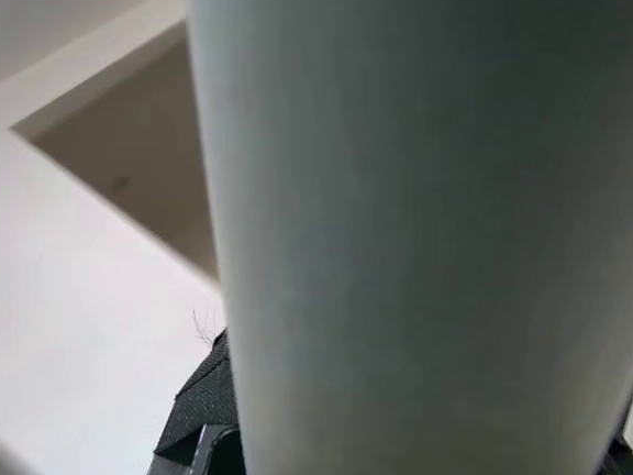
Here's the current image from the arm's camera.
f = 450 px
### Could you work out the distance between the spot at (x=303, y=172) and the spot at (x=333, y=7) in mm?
19mm

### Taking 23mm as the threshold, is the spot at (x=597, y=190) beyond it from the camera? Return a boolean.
True

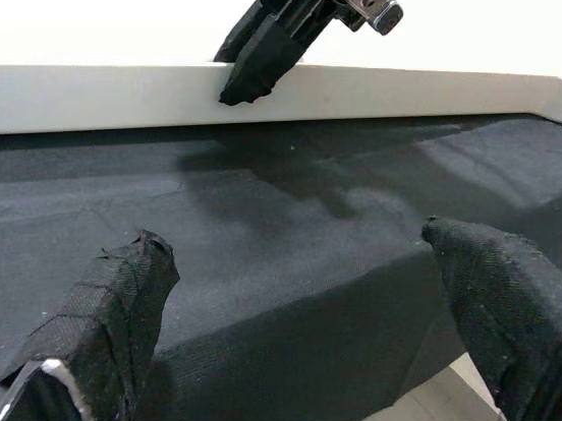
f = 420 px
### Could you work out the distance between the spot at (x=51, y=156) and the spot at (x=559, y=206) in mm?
357mm

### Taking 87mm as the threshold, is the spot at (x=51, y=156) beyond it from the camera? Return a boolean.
True

